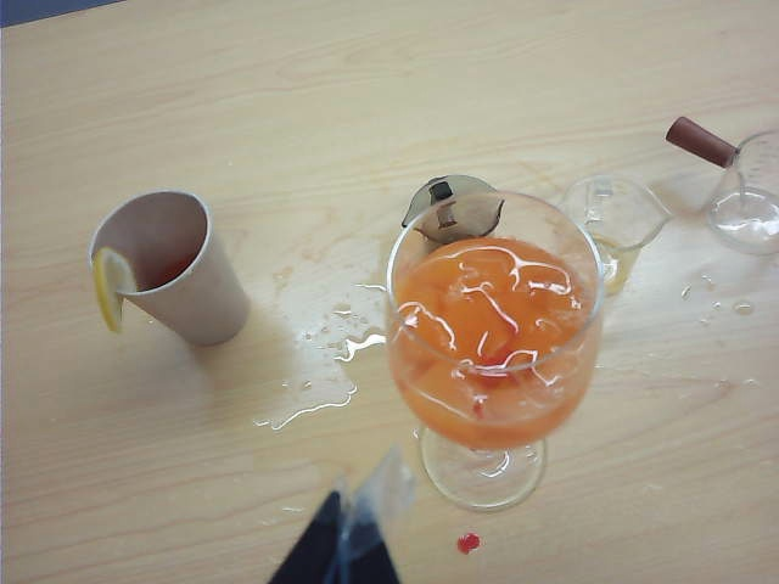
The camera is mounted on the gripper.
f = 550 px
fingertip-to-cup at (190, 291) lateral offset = 0.117 meters left.
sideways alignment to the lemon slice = 0.150 meters left.
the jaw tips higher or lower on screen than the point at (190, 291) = Lower.
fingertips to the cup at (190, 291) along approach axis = 0.221 meters.
